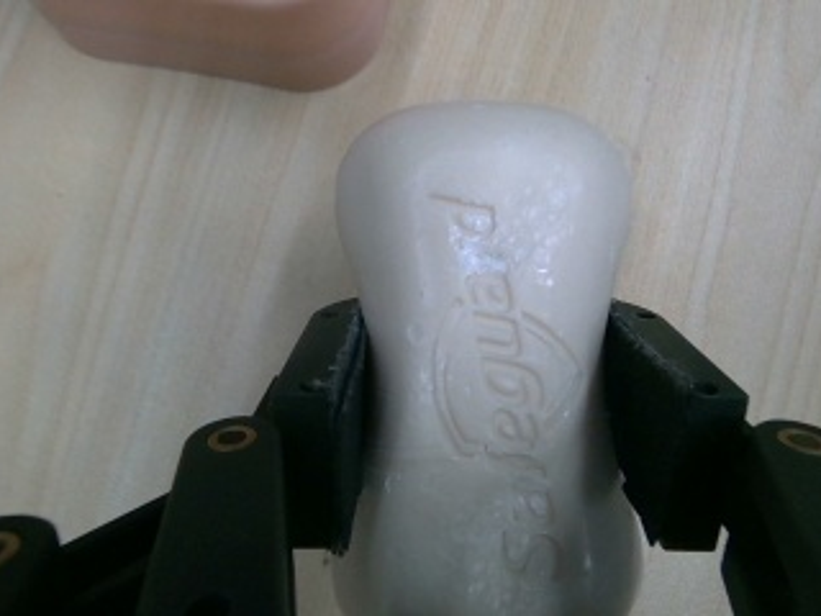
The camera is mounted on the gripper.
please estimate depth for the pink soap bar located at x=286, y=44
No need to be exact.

5 inches

